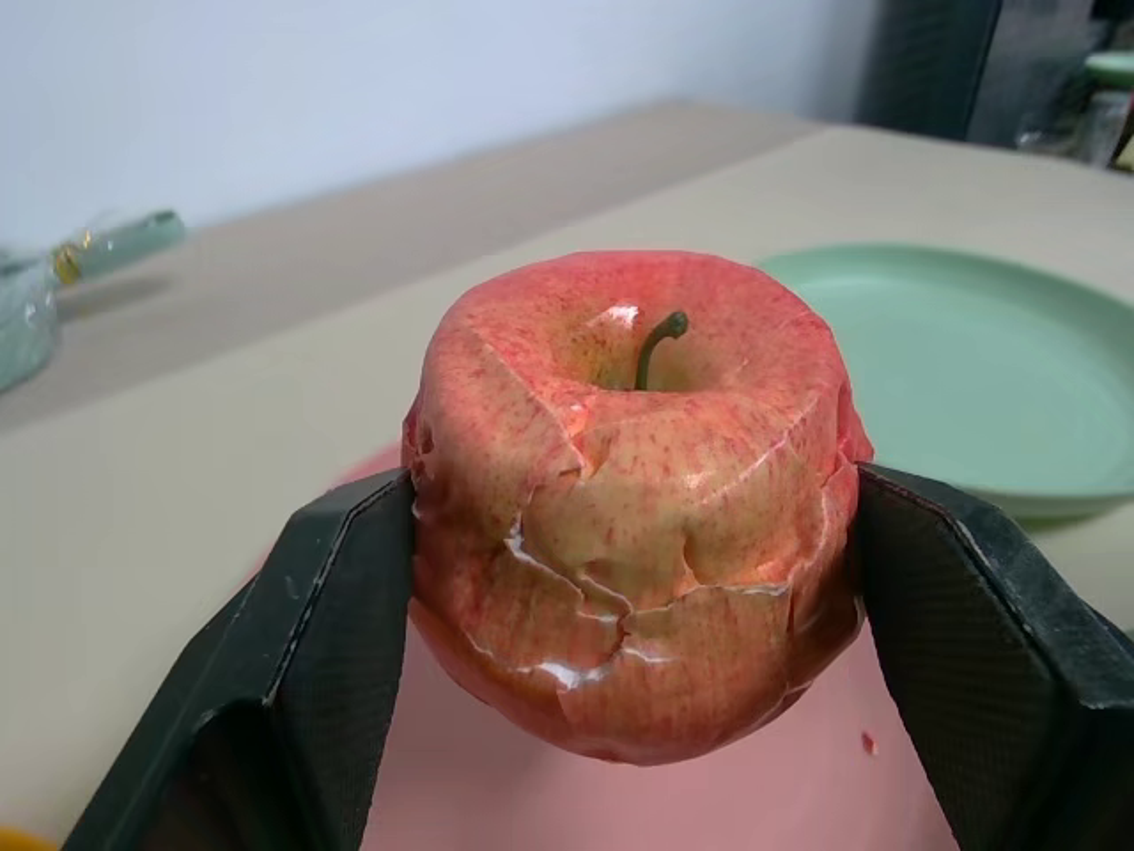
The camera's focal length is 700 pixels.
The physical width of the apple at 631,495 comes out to 5.7 cm.
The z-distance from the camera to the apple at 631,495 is 7.5 cm.
